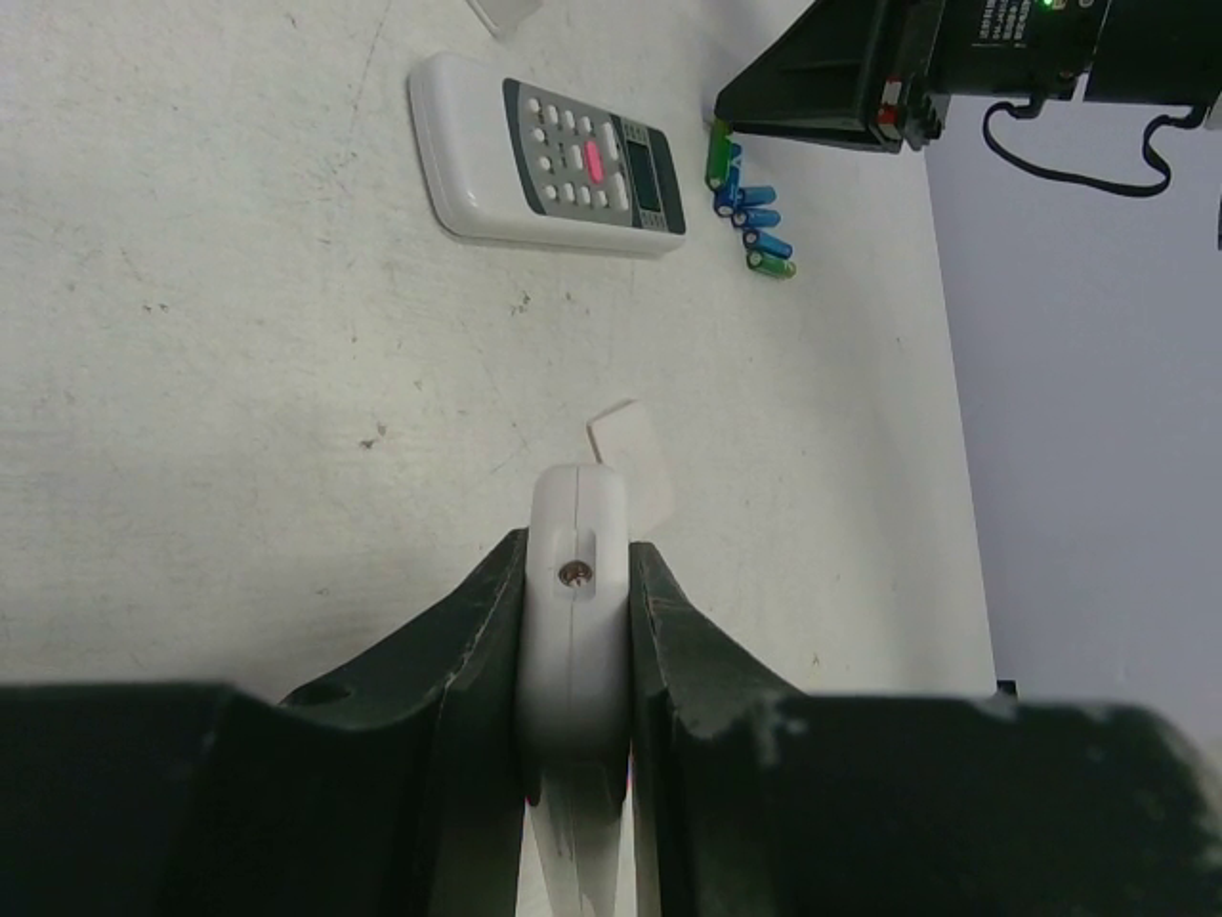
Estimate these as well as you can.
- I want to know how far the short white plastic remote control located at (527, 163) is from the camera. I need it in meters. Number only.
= 0.242
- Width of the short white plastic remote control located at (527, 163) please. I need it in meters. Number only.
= 0.054
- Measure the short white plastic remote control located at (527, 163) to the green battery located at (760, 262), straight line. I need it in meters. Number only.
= 0.189
